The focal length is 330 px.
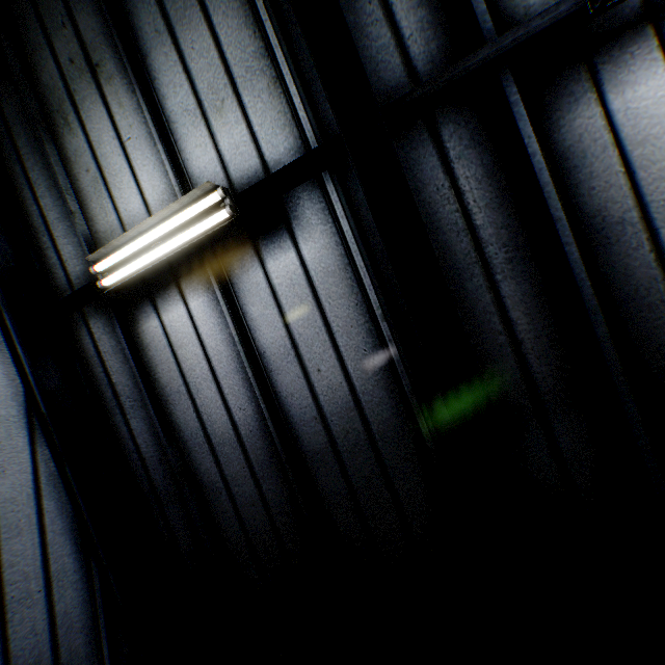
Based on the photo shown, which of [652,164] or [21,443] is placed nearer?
[652,164]

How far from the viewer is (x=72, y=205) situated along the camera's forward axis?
12.5 ft

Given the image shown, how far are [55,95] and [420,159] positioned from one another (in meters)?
4.20

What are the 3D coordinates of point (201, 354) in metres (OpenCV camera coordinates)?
(-1.45, 0.25, 3.66)

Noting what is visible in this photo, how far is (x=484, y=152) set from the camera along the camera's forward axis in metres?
2.61

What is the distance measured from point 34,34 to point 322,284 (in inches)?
174

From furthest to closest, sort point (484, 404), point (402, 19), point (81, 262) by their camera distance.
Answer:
point (81, 262), point (402, 19), point (484, 404)

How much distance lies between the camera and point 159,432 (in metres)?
3.85

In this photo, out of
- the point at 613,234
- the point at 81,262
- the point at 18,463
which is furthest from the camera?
the point at 81,262

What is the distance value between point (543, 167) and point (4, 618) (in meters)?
5.87

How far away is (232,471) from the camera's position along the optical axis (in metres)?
3.74

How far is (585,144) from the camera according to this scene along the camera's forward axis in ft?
7.93

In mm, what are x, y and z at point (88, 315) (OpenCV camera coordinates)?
(-2983, -210, 4070)

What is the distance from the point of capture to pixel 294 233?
124 inches

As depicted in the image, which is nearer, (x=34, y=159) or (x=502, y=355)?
(x=502, y=355)

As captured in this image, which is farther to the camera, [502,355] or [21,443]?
[21,443]

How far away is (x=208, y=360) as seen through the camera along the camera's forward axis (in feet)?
11.9

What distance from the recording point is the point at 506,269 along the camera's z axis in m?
2.67

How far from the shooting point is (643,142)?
7.62 feet

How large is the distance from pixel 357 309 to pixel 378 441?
4.19 ft

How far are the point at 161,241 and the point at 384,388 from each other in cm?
250

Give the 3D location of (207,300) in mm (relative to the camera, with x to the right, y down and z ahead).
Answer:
(-1334, -338, 3543)

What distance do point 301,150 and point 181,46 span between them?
1660 mm
